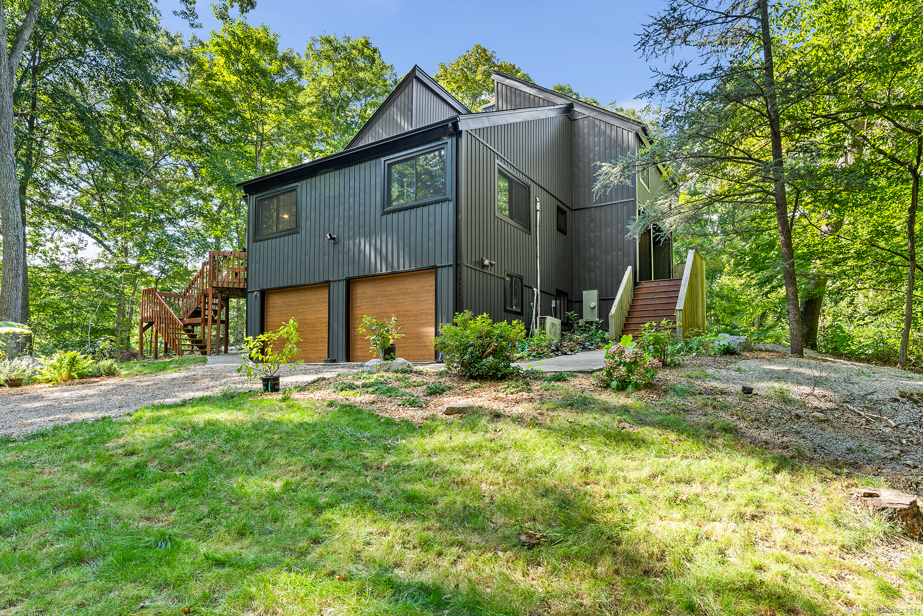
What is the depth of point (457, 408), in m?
4.41
